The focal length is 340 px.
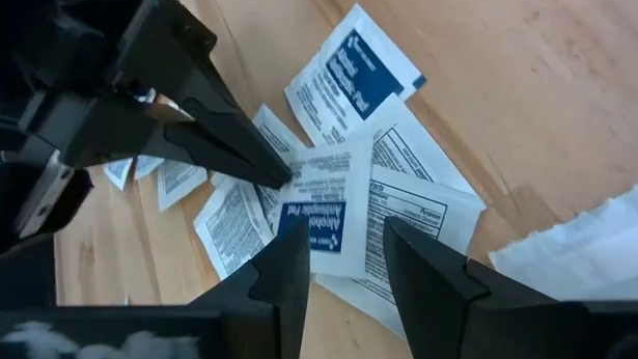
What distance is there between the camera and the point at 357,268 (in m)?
0.106

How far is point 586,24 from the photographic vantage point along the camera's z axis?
7.5cm

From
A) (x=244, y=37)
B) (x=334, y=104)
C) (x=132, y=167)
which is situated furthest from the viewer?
(x=132, y=167)

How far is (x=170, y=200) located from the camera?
18.4 centimetres

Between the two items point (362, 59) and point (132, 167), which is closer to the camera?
point (362, 59)

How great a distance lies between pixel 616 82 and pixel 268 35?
0.393ft

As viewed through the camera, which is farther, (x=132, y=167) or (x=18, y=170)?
(x=132, y=167)

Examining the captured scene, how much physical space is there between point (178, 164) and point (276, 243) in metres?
0.120

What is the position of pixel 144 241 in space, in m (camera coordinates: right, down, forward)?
(-0.102, 0.036, 0.199)

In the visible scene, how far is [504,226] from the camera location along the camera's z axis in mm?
82

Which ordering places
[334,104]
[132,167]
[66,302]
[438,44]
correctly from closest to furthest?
[438,44]
[334,104]
[132,167]
[66,302]

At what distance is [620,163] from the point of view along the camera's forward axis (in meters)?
0.070

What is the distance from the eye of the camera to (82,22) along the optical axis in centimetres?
10.6

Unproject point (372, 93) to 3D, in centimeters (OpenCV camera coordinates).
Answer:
(1.7, -2.8, 10.9)

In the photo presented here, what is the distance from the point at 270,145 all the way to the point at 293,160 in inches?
0.40

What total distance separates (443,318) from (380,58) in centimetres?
7.8

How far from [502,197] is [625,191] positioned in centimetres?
2.3

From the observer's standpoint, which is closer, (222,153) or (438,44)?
(438,44)

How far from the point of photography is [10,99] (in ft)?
0.347

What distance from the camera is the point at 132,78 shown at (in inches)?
4.41

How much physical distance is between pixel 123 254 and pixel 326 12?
0.189 m

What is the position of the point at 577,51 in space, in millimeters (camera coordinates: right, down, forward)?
(59, -29, 76)

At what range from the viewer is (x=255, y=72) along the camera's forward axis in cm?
14.8
